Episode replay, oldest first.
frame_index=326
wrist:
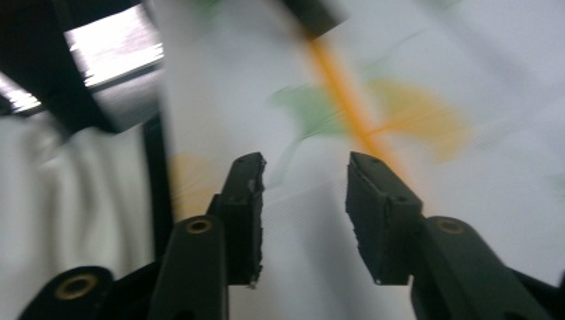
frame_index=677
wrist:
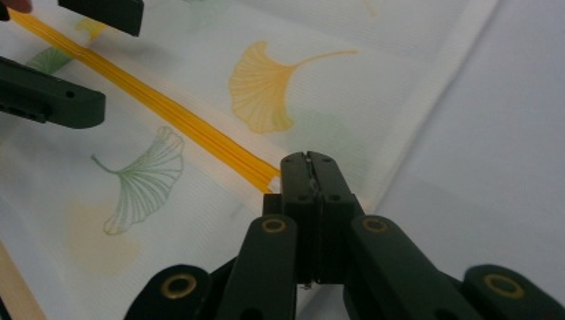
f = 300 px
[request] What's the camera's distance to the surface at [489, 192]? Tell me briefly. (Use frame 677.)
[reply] Somewhere near 105 millimeters.
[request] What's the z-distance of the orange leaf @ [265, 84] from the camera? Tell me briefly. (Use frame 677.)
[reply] Depth: 146 millimeters.
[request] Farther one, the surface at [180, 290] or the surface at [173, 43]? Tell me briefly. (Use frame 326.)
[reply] The more distant is the surface at [173, 43].
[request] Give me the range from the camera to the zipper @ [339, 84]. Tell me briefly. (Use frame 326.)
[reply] Roughly 164 millimeters.
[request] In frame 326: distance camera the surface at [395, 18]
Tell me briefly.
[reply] Close to 178 millimeters.
